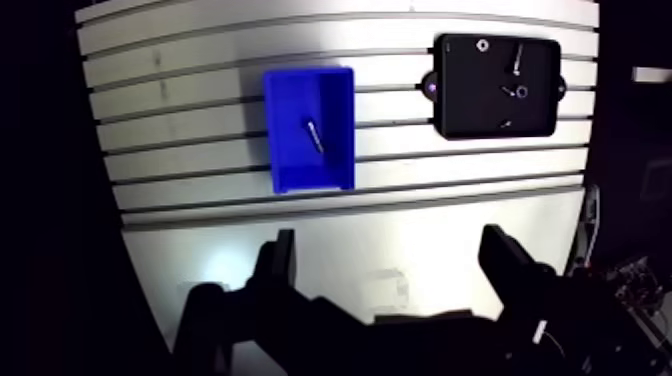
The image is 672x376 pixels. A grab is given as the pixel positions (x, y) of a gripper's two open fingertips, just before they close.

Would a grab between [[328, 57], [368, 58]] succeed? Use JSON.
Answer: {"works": false, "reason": "slips"}

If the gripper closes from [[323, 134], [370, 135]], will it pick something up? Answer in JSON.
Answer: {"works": true}

